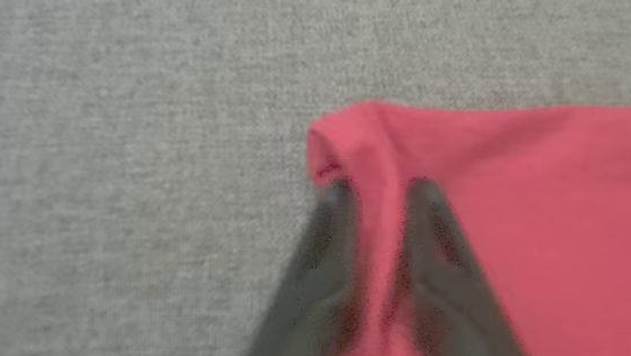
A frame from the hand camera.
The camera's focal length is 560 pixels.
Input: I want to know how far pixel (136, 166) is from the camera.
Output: ~10.7 cm
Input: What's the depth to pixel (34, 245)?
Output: ~9.9 cm
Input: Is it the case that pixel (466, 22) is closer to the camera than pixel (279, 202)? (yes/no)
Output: No
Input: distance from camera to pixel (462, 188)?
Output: ~10.5 cm
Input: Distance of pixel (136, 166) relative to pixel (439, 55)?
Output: ~6.7 cm
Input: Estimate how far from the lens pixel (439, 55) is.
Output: ~12.2 cm
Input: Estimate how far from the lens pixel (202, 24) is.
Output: ~12.5 cm
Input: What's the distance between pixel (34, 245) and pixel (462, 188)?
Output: ~7.6 cm
